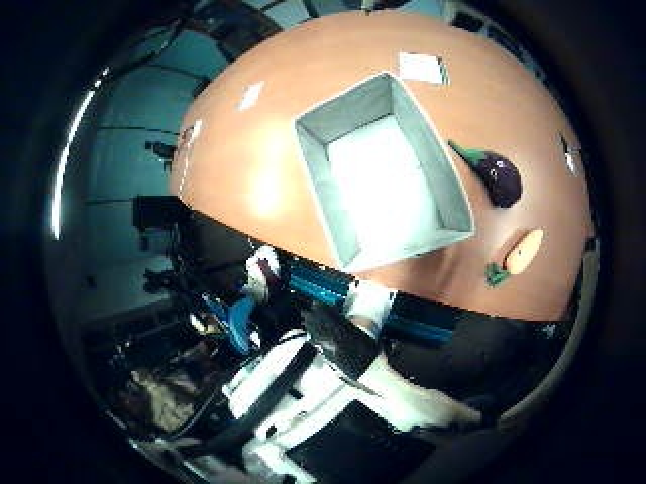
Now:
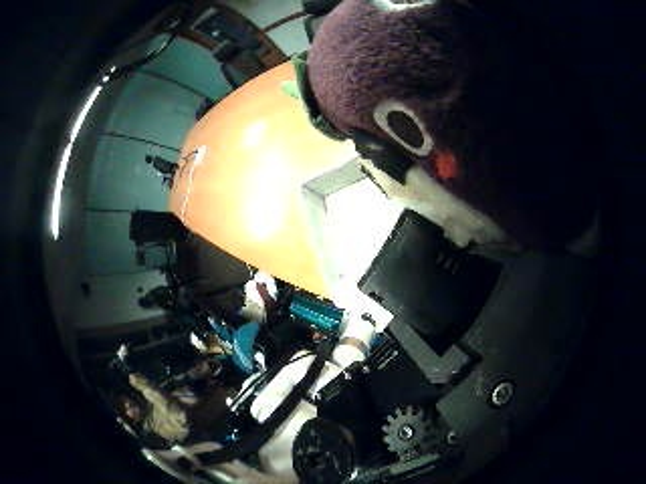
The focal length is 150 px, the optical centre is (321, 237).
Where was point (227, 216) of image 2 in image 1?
[221, 185]
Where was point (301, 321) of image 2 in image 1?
[301, 296]
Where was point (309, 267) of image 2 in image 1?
[309, 231]
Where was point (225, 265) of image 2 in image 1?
[226, 242]
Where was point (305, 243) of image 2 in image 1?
[305, 203]
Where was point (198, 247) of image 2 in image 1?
[201, 227]
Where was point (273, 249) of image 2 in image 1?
[269, 213]
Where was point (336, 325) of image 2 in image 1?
[341, 301]
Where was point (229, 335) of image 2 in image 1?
[225, 314]
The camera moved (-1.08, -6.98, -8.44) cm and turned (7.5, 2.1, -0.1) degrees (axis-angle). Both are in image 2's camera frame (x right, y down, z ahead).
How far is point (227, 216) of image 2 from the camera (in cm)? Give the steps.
Match in image 1: (221, 185)
Lens distortion: too large to triangulate
Depth by eye ≈ 81.5 cm
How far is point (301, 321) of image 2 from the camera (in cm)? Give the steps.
Match in image 1: (301, 296)
Lens distortion: too large to triangulate
Depth by eye ≈ 63.0 cm
